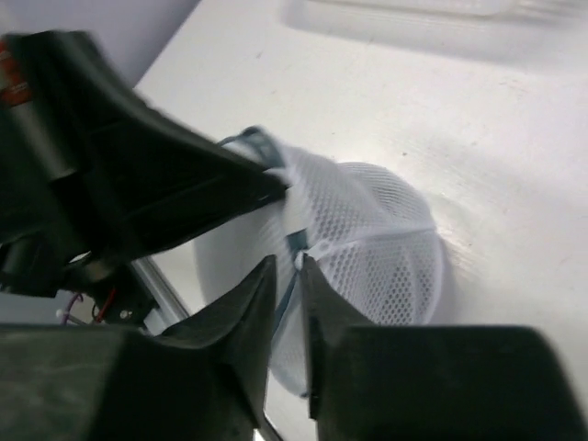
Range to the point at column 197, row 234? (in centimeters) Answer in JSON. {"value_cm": 18.3}
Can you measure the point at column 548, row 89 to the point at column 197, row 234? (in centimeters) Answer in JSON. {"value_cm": 32.9}
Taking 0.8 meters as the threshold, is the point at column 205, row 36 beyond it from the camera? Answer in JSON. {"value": false}
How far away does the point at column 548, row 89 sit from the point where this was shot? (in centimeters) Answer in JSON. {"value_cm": 31.9}
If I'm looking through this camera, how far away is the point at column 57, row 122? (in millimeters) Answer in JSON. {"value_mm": 137}
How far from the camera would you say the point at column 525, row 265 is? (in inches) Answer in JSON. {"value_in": 11.2}
